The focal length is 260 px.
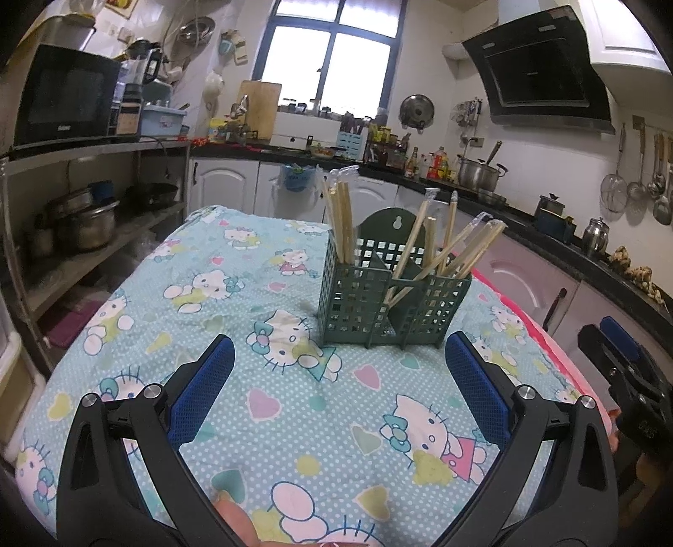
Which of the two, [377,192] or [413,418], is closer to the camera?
[413,418]

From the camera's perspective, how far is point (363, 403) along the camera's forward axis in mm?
227

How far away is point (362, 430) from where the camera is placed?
19.8cm

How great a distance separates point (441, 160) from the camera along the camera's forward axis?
1.558 m

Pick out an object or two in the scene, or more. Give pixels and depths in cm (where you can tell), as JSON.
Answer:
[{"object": "green plastic utensil holder", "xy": [391, 294], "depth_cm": 29.6}, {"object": "cartoon-cat cloth", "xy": [235, 294], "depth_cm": 35.1}, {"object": "microwave", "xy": [63, 96]}]

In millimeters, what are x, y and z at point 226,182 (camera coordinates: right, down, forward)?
(-607, -478, 1301)

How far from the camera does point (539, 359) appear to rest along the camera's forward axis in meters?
0.321

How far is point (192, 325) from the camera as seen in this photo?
272 millimetres

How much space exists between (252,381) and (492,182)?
4.392 feet

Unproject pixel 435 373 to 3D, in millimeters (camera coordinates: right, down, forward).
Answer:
(120, 127, 280)

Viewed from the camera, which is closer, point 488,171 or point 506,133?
point 488,171

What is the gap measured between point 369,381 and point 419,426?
75 millimetres

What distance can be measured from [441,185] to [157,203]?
1.400 m

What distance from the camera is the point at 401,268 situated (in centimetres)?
31.9

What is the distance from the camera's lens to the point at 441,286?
29.2 cm

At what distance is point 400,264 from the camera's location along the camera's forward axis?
0.320 m

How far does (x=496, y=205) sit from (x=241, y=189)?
1274 millimetres

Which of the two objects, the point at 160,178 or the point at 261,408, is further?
the point at 160,178
